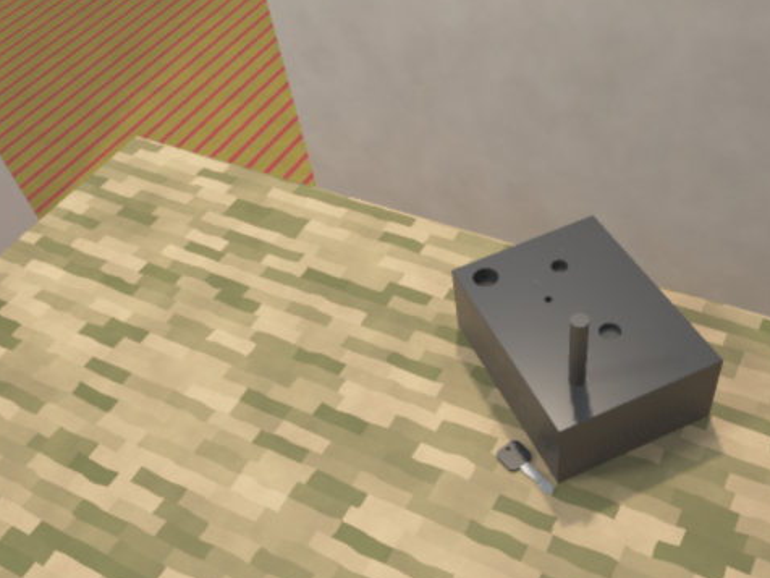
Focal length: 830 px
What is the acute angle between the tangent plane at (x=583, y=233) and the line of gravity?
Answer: 90 deg
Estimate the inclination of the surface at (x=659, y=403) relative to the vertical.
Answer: 0 deg
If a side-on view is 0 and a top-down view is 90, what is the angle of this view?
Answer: 45 deg
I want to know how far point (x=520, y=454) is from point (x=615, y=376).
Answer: 4 inches
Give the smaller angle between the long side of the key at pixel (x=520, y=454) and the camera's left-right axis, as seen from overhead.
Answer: 55 deg
